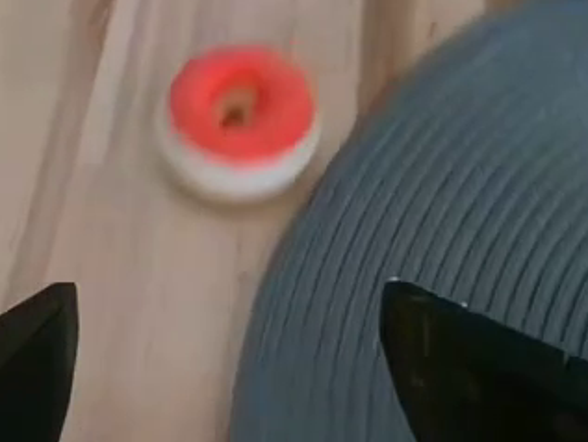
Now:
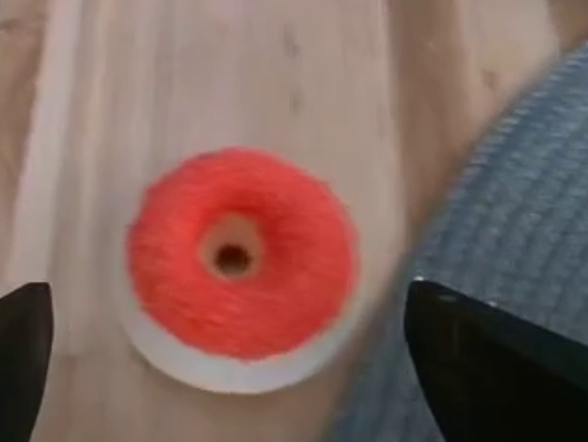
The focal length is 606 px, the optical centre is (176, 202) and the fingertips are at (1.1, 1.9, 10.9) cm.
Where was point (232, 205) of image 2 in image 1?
[239, 80]
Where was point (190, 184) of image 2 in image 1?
[213, 64]
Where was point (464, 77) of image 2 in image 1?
[412, 22]
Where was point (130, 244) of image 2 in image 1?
[171, 97]
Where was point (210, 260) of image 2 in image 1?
[221, 114]
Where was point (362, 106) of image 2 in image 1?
[338, 36]
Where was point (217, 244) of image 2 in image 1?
[227, 105]
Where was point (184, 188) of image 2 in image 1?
[209, 66]
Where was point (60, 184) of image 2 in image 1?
[125, 68]
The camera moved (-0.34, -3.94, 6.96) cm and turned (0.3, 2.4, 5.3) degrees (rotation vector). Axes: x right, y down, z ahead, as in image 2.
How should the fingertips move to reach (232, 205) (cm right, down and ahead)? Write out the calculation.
In image 1: (239, 80)
Lens distortion: small
Without the rotation = (239, 80) rotated by (-0.3, -2.4, -5.3) degrees = (202, 80)
Disparity in y = 80 - 205 = -125 px
Pixels from centre = 80 - 202 = -122 px
Depth = (focal length * move down - pixels from centre * move ahead) / disparity = (606 * (-3.94) - (-122) * 6.96) / (-125) = (-2387.64 - (-849.12)) / (-125) = -1538.52 / (-125) = 12.3 cm
Right of the camera = (x - centre x) * depth / focal length = (232 - 176) * 12.3 / 606 = 1.1 cm
Down from the camera = (y - centre y) * depth / focal length = (205 - 202) * 12.3 / 606 = 0.1 cm
Offset = (right, down, depth) - fingertips = (1.1, 0.1, 12.3) - (1.1, 1.9, 10.9) = (0.0, -1.8, 1.4) cm
Between the fingers? no
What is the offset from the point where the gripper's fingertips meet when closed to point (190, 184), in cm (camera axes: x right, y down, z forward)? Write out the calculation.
In image 1: (213, 64)
Lens distortion: small
Without the rotation = (213, 64) rotated by (-0.3, -2.4, -5.3) degrees = (175, 66)
Disparity in y = 66 - 184 = -118 px
Pixels from centre = 66 - 202 = -136 px
Depth = (focal length * move down - pixels from centre * move ahead) / disparity = (606 * (-3.94) - (-136) * 6.96) / (-118) = (-2387.64 - (-946.56)) / (-118) = -1441.08 / (-118) = 12.2 cm
Right of the camera = (x - centre x) * depth / focal length = (190 - 176) * 12.2 / 606 = 0.3 cm
Down from the camera = (y - centre y) * depth / focal length = (184 - 202) * 12.2 / 606 = -0.4 cm
Offset = (right, down, depth) - fingertips = (0.3, -0.4, 12.2) - (1.1, 1.9, 10.9) = (-0.8, -2.3, 1.3) cm
Between the fingers? no
